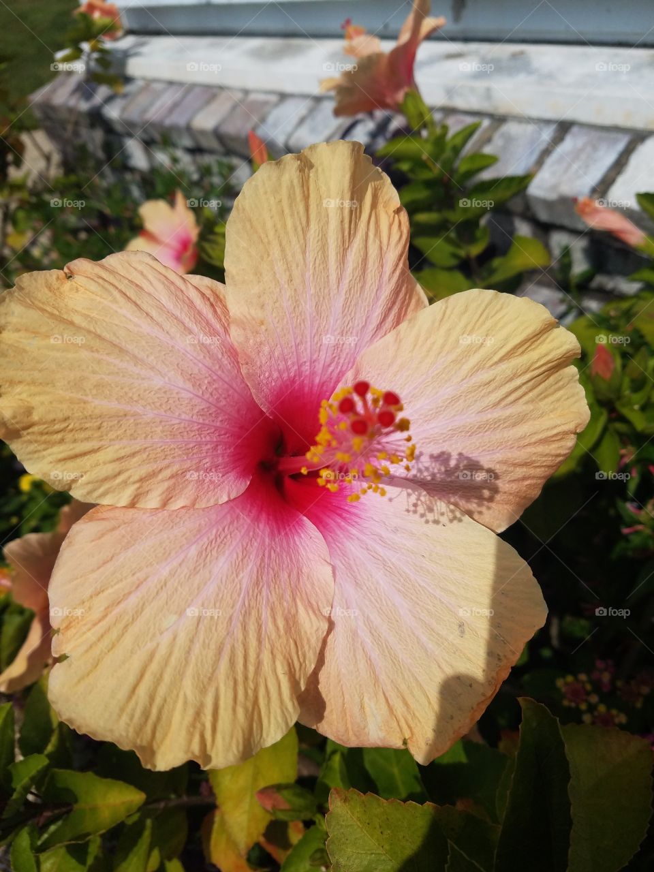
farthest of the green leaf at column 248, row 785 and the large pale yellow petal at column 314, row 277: The green leaf
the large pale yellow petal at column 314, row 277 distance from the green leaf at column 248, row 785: 146 millimetres
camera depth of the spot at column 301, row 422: 246 millimetres
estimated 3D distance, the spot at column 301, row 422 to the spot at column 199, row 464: 36 millimetres
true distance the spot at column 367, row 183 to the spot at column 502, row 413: 65 millimetres
